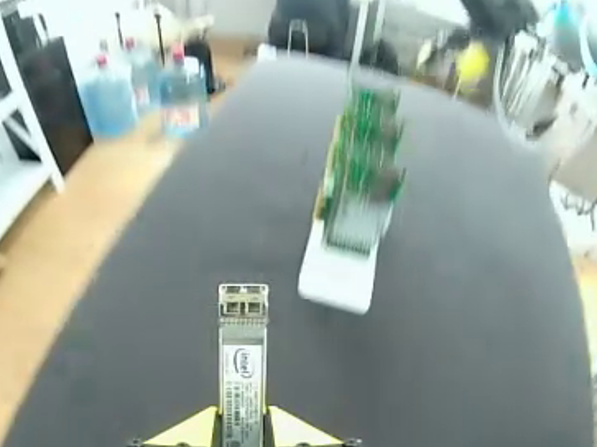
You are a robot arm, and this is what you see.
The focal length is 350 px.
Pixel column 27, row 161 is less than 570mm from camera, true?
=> no
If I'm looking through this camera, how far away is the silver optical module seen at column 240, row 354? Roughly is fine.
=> 104mm.
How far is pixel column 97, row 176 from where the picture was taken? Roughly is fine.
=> Pixel column 97, row 176 sits about 1514mm away.
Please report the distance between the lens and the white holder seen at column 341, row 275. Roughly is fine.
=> That's 378mm.
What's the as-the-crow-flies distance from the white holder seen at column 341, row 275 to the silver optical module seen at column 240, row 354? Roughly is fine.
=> Approximately 282mm.
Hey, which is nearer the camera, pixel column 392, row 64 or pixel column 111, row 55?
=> Should be pixel column 111, row 55.
